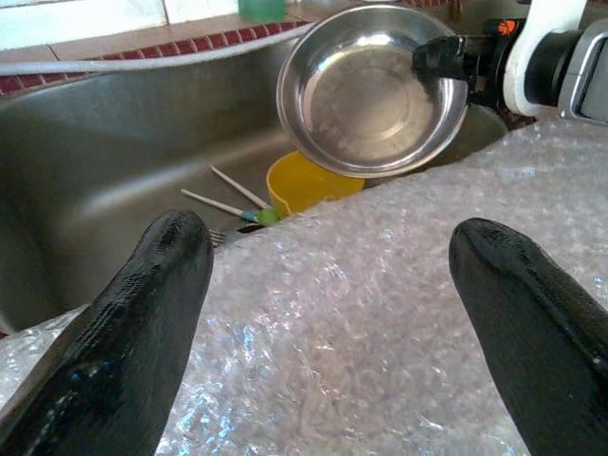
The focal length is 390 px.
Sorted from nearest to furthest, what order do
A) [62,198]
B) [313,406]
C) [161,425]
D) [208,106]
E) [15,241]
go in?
1. [161,425]
2. [313,406]
3. [15,241]
4. [62,198]
5. [208,106]

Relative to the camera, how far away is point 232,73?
44.8cm

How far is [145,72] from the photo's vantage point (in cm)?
39.1

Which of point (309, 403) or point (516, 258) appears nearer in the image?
point (516, 258)

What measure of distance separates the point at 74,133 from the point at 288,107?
220 mm

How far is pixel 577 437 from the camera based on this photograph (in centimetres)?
6.0

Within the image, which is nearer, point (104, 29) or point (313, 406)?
point (313, 406)

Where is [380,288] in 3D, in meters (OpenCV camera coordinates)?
(0.030, 0.023, 0.152)

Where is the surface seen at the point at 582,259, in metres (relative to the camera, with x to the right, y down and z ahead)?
(0.126, 0.013, 0.172)

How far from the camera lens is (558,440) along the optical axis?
6.4 centimetres

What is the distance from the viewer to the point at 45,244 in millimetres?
353

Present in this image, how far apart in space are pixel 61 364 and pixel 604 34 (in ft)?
0.973

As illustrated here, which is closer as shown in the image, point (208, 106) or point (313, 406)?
point (313, 406)

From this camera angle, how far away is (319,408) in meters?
0.121

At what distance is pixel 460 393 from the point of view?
0.129m

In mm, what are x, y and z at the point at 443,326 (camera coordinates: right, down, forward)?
(52, 37, 145)

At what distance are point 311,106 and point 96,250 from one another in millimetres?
265

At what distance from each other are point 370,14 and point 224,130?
22.9 cm

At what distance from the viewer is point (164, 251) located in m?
0.079

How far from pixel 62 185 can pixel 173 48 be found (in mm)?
186

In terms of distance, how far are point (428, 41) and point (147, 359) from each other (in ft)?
1.124

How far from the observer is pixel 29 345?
11.7cm

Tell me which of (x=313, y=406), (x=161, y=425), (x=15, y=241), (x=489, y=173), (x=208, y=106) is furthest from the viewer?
(x=208, y=106)
